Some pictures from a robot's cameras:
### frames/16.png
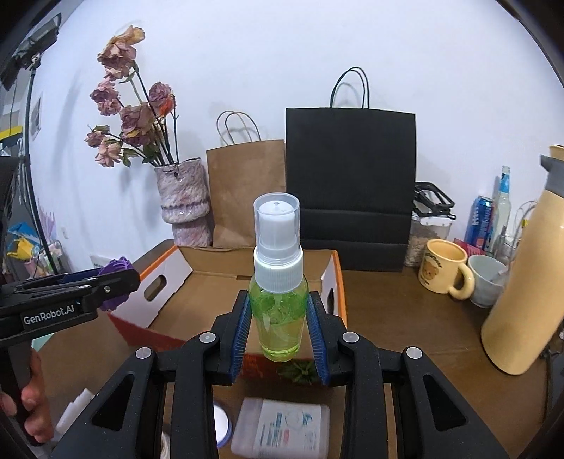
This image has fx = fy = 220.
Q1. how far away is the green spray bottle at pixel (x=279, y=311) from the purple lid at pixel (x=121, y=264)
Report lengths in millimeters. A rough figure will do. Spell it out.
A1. One hundred fifty-eight millimetres.

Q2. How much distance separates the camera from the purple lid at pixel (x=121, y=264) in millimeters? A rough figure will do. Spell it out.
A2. One hundred sixty-one millimetres.

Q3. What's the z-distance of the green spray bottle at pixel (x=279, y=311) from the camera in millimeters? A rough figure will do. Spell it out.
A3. One hundred three millimetres.

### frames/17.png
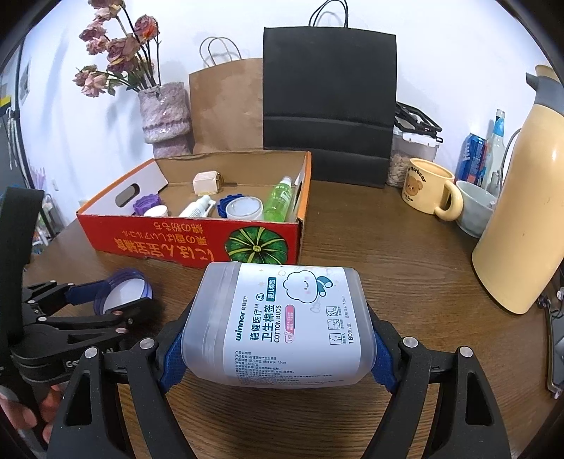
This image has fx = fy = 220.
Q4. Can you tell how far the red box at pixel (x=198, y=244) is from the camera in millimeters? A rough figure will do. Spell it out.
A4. Two hundred three millimetres.

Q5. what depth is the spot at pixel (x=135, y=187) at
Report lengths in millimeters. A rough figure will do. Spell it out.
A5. Three hundred thirty-six millimetres.

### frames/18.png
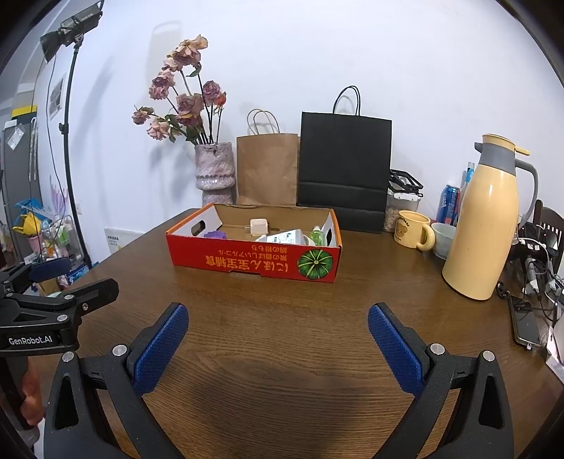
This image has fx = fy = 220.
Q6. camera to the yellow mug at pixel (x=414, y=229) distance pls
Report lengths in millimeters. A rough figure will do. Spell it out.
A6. Four hundred seventy-three millimetres.

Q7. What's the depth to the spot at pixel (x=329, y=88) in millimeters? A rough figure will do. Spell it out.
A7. Five hundred forty-three millimetres.

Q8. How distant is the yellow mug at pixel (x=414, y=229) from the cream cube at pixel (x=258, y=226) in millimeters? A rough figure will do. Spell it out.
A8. Four hundred one millimetres.

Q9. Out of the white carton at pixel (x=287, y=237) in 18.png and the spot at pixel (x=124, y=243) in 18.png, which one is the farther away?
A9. The spot at pixel (x=124, y=243) in 18.png.

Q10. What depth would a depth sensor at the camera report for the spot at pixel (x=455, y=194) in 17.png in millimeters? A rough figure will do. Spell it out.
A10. Two hundred fifty-six millimetres.

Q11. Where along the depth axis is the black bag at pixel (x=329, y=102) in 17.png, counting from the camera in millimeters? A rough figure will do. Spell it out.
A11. Three hundred thirty-one millimetres.

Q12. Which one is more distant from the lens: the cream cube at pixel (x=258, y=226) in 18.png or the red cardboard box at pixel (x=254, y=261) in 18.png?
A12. The cream cube.

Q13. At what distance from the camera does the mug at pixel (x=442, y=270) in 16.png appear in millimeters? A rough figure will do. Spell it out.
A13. Three hundred eleven millimetres.

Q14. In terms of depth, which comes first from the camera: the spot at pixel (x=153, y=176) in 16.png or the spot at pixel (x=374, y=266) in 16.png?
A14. The spot at pixel (x=374, y=266) in 16.png.

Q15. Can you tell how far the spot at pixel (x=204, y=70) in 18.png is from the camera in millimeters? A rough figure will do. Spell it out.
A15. Five hundred eighty-five millimetres.

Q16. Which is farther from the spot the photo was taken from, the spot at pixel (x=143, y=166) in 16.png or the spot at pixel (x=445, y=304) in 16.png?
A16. The spot at pixel (x=143, y=166) in 16.png.

